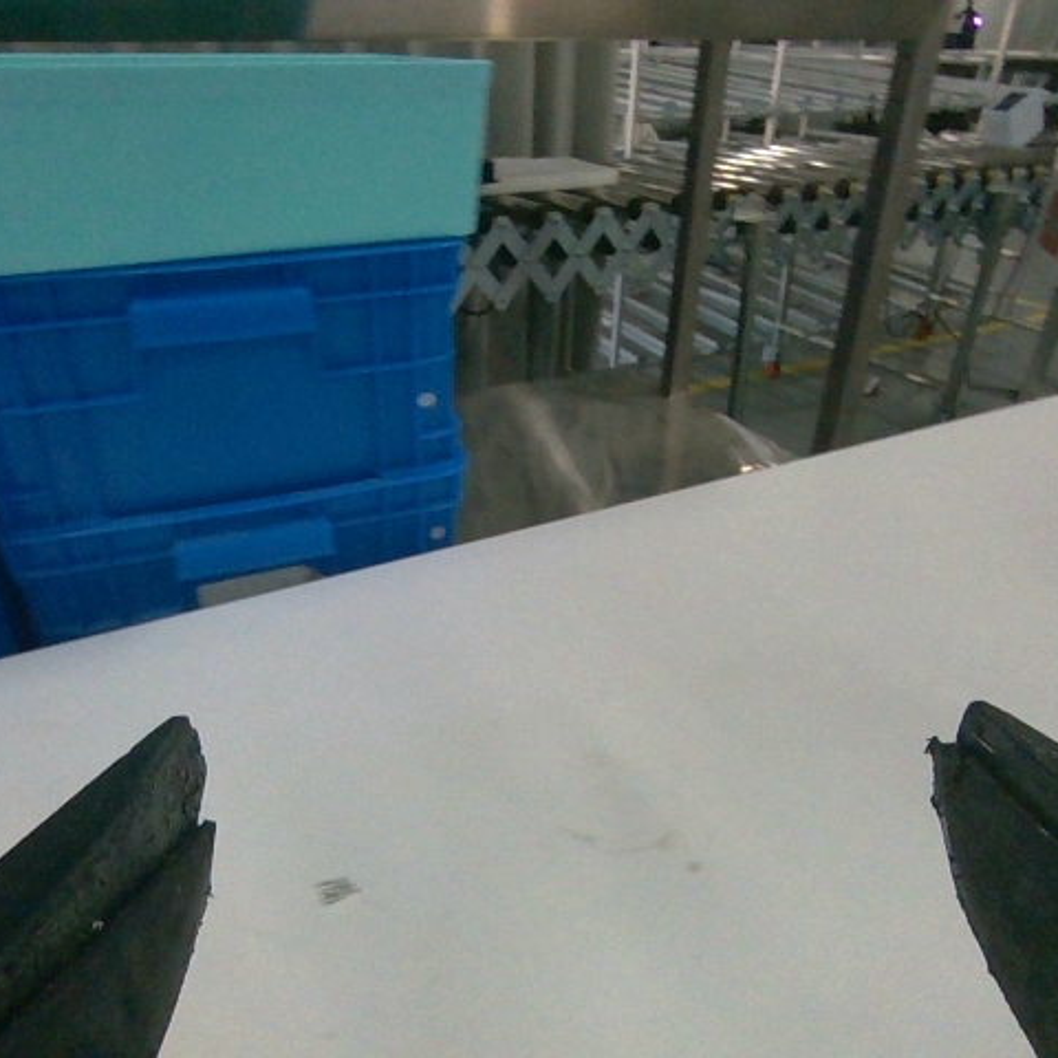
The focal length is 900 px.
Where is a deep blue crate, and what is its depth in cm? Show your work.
Location: (155, 386)
Edge pixels: (188, 263), (194, 505)
Size in pixels = sqrt((194 - 188)^2 + (505 - 263)^2) = 242 px
Physical size ≈ 15.4 cm
Depth = focal length * physical size / size in pixels = 900 * 15.4 / 242 = 57.3 cm
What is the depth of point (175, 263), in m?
0.506
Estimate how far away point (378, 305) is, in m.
0.571
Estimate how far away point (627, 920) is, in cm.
37.8
